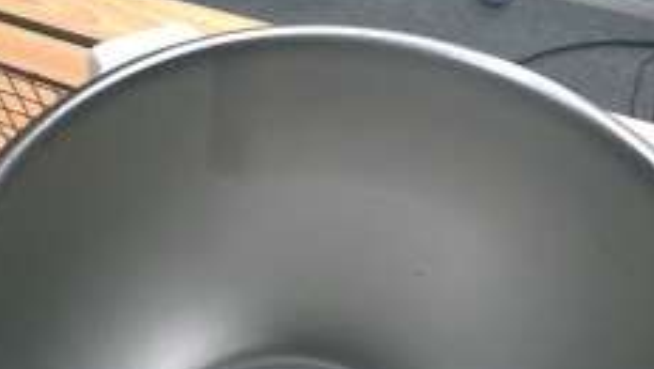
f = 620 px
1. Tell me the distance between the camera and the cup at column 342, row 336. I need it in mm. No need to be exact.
120 mm.
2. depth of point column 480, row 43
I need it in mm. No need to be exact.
1489 mm.
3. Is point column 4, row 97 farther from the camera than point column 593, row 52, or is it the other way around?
Point column 593, row 52.
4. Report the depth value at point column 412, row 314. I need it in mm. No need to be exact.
112 mm.
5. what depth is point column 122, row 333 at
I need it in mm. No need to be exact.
96 mm.
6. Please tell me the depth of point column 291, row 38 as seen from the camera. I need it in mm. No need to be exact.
90 mm.
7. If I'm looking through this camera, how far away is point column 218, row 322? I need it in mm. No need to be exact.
114 mm.
